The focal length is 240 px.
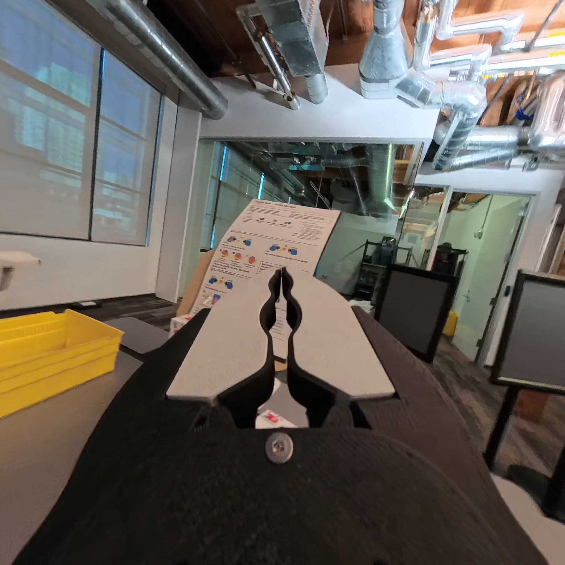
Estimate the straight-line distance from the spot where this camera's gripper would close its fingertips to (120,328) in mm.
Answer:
884

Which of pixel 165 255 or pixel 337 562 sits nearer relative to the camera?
pixel 337 562

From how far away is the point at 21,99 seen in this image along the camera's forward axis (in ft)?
6.815

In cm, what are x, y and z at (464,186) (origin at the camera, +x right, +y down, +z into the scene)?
(250.7, -132.7, 326.4)

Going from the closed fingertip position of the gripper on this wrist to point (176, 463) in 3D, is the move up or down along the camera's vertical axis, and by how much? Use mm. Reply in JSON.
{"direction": "down", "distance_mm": 43}

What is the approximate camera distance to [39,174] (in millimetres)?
2275

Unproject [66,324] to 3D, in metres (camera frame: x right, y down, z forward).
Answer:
(-0.578, 0.111, 0.633)

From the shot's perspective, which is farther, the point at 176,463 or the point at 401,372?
the point at 401,372

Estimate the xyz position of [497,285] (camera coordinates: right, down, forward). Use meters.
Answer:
(3.006, 0.035, 3.319)

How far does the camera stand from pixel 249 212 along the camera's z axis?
713mm

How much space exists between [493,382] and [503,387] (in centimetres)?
305.8

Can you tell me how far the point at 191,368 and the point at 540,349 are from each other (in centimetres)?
91.7

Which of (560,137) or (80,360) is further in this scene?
(560,137)

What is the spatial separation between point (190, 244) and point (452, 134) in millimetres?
3516

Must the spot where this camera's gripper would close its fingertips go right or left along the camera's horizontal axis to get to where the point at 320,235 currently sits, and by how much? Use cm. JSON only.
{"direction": "right", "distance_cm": 9.8}

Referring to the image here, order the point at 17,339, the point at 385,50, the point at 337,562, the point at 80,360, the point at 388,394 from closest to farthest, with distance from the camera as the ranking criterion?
1. the point at 337,562
2. the point at 388,394
3. the point at 80,360
4. the point at 17,339
5. the point at 385,50

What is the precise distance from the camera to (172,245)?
349.7cm

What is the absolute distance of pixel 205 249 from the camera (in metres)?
4.608

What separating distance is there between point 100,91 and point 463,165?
4.215 m

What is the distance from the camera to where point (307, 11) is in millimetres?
1731

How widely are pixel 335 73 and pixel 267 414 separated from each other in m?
3.379

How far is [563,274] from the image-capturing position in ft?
6.724

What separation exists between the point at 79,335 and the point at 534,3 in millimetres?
3836

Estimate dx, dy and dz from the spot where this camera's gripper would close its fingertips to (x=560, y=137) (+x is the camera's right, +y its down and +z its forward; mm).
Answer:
(2468, -1281, 1961)

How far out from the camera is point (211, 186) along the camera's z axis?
4.330 meters

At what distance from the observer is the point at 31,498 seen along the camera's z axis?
308 mm

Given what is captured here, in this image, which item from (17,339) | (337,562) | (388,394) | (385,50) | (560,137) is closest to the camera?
(337,562)
